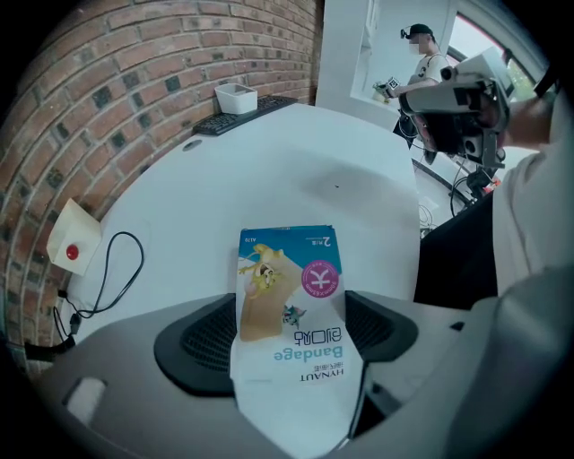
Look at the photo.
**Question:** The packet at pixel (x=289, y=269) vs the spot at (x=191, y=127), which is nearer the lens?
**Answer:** the packet at pixel (x=289, y=269)

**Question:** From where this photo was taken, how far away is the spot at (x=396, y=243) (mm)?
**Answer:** about 159 mm

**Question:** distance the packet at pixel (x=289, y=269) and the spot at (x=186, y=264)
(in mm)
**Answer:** about 135 mm

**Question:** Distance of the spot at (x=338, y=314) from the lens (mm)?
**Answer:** about 80 mm

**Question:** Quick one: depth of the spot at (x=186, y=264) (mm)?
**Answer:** about 140 mm

